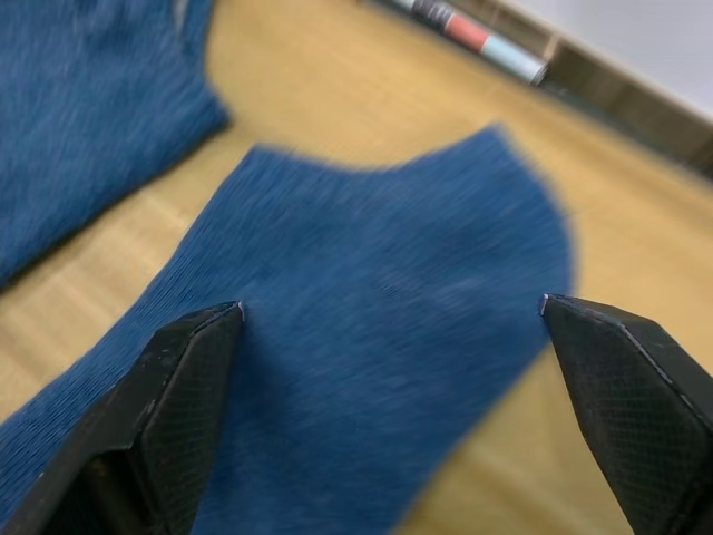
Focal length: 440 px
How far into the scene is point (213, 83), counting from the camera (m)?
Its depth is about 0.144 metres.
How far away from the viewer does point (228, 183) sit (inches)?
Approximately 4.9 inches.
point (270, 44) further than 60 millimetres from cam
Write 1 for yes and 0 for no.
1
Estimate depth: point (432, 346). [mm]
Looks like 102 millimetres.
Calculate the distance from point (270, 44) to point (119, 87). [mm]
53 millimetres or so.
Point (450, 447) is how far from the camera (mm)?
97 millimetres from the camera.
